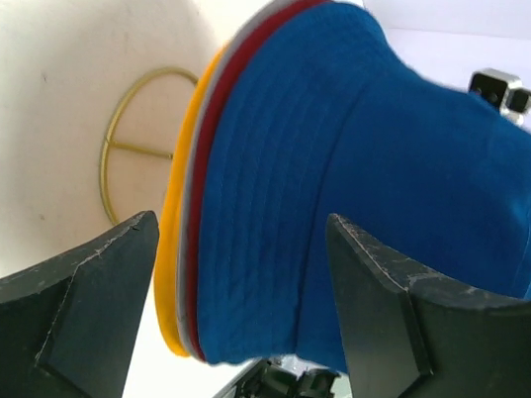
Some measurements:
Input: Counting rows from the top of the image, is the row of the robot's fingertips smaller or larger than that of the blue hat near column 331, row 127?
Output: larger
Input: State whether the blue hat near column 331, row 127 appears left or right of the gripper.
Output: right
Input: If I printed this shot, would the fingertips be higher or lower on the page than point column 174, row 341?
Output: higher
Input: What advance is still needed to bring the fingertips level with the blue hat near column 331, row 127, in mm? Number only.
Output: 50
